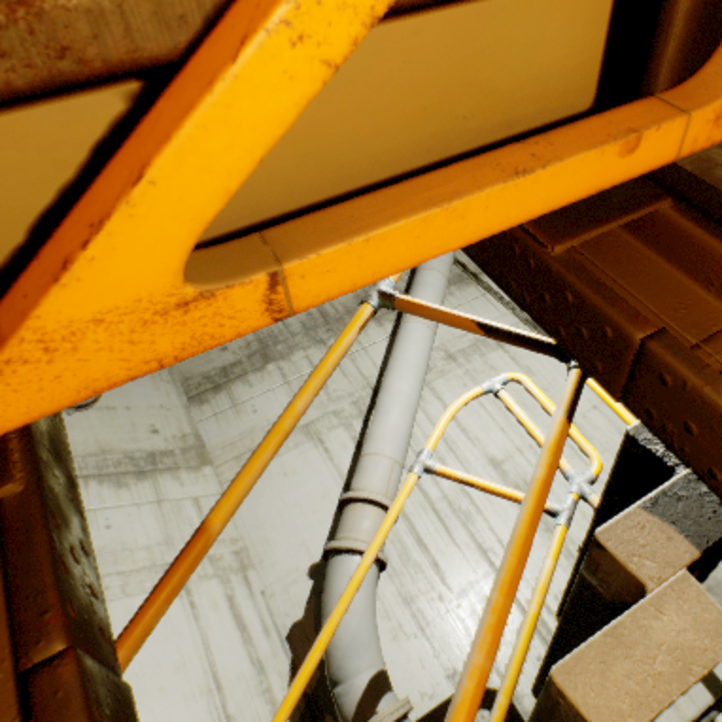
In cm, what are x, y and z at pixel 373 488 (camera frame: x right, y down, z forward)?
(16, 128, 629)

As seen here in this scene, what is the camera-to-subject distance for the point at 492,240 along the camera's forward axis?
1.77m

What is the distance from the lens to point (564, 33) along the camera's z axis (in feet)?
4.11

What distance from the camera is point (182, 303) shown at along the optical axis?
85cm

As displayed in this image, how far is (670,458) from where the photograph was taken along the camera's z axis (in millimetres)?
2051

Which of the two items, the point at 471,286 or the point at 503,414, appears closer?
the point at 503,414

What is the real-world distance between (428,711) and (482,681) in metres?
4.97

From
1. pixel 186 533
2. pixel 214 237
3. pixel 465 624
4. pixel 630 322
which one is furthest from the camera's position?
pixel 186 533

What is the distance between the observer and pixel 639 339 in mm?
1340

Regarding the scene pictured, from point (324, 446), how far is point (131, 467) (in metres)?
2.29

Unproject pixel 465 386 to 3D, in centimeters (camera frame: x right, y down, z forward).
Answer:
(153, 35, 857)

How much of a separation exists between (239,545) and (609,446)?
476 cm

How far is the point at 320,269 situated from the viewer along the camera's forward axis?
92cm

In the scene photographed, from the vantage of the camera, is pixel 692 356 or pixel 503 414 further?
pixel 503 414

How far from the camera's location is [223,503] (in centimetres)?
225

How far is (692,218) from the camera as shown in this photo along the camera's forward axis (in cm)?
160

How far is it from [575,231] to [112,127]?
3.74ft

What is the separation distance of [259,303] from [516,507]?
22.9ft

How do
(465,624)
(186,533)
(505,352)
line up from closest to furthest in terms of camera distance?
(465,624) → (186,533) → (505,352)

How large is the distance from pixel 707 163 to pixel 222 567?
6524mm

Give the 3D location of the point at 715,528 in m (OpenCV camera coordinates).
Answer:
(1.16, 0.54, 1.88)

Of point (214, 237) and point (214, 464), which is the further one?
point (214, 464)

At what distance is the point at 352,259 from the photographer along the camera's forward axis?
0.93m
